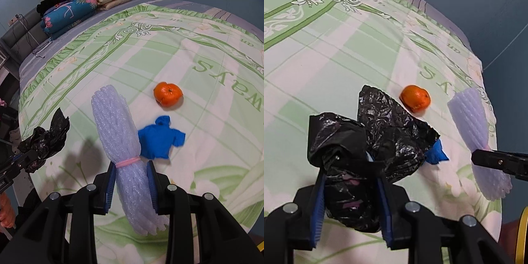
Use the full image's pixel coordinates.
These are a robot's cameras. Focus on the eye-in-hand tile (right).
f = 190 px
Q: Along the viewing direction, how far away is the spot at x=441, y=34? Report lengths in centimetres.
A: ~75.0 centimetres.
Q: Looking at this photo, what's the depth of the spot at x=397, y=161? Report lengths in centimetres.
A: ~13.9 centimetres.
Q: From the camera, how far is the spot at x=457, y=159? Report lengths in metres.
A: ~0.388 metres.
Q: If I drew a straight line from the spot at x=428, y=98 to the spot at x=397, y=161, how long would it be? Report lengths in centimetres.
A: ~25.9 centimetres.
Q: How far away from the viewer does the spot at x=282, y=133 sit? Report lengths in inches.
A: ~8.0 inches.
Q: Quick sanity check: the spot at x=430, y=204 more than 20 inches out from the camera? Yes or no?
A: No.
